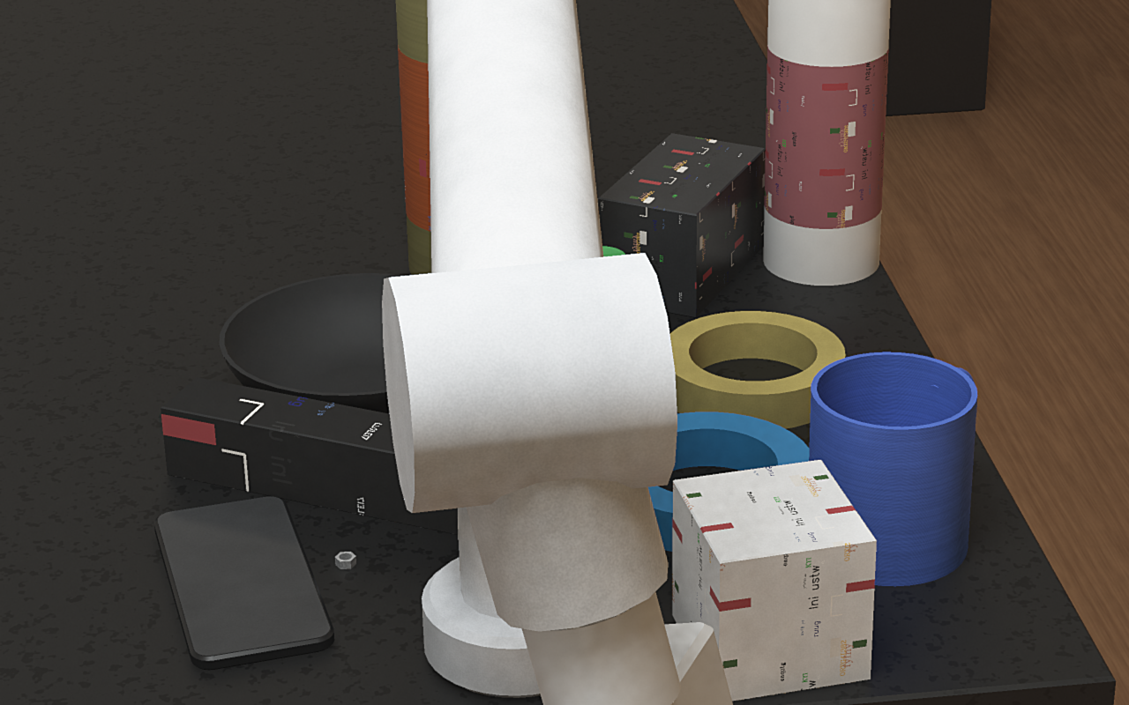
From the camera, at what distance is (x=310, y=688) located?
1.254 m

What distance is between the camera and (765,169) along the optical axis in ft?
5.426

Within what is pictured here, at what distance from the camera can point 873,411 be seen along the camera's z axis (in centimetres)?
137.4

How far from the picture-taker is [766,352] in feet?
5.108

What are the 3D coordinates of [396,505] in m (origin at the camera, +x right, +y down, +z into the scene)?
(-0.091, 0.083, 1.388)

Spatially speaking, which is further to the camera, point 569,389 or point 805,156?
point 805,156

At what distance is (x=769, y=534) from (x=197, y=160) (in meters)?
0.763

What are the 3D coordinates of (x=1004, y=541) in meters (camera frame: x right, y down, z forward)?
(0.235, 0.101, 1.365)

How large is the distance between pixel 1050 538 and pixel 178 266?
1601 mm

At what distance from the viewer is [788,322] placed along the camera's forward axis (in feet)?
5.084

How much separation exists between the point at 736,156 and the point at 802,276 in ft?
0.292

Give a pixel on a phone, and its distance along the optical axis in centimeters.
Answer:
(242, 583), 132.5 centimeters

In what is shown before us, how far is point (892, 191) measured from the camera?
3.953m

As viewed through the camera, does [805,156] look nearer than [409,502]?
No

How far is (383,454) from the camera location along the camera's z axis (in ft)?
4.515

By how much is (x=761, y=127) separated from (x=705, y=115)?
48 millimetres

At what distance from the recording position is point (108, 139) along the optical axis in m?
1.892

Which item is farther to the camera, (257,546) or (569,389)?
(257,546)
